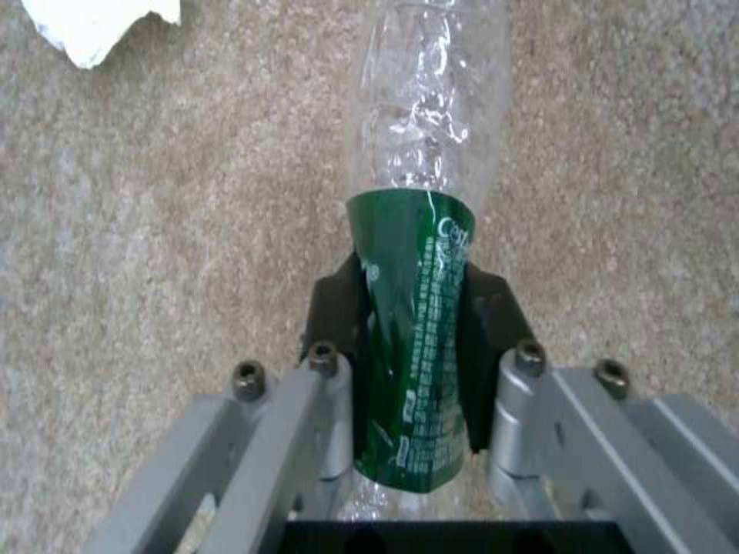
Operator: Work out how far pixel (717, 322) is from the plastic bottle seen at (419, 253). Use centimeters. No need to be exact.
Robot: 11 centimeters.
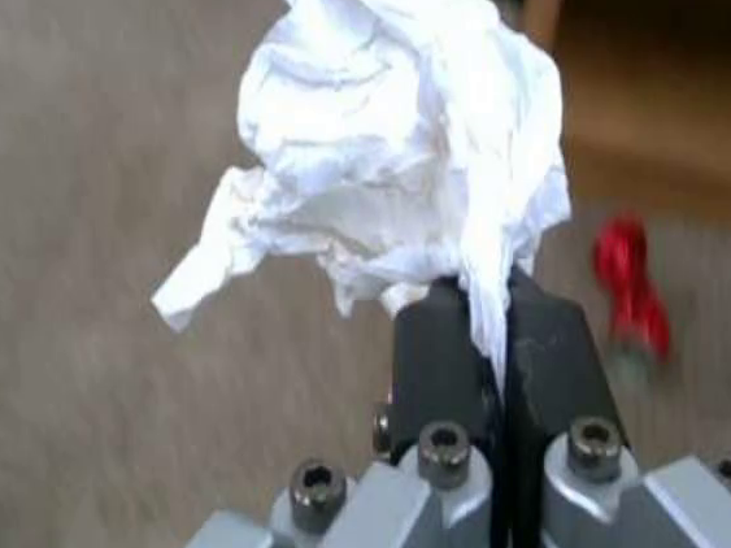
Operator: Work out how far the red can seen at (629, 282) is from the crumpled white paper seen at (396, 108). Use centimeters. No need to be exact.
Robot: 50 centimeters.
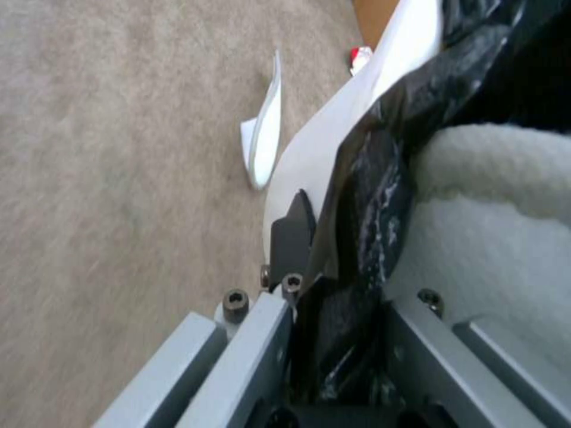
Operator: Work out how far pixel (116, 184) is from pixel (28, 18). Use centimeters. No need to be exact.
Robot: 22 centimeters.
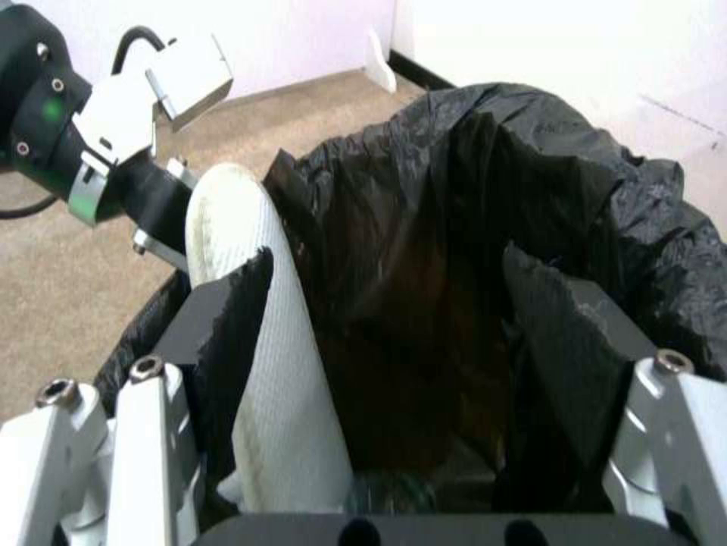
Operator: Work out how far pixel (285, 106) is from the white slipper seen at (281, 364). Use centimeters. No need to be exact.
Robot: 95 centimeters.
